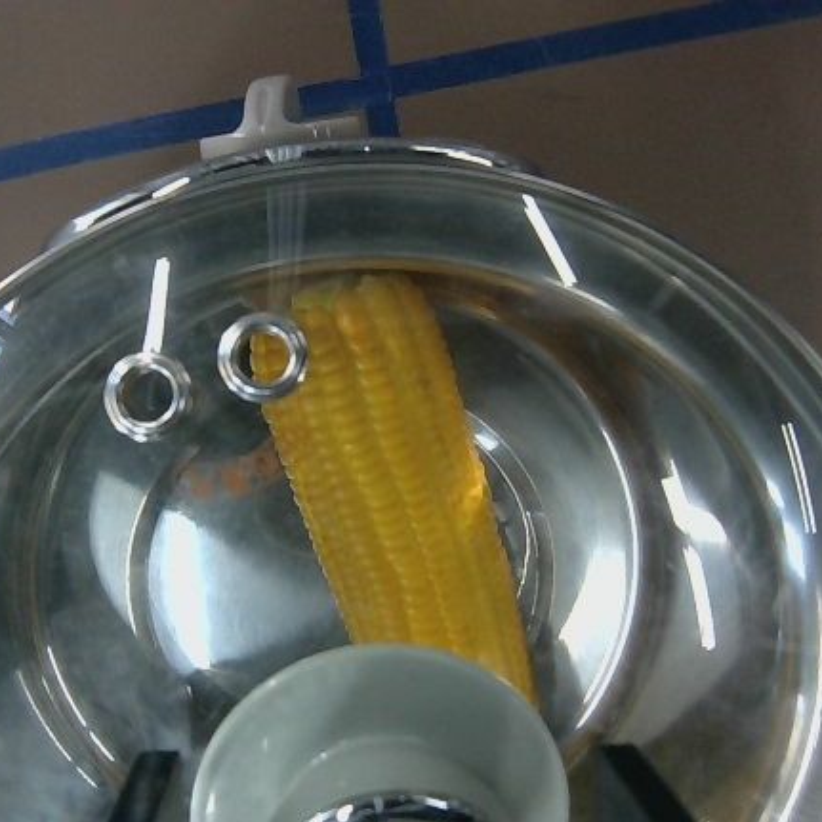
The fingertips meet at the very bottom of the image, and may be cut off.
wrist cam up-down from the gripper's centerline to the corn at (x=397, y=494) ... 4 centimetres up
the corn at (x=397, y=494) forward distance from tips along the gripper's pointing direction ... 7 centimetres
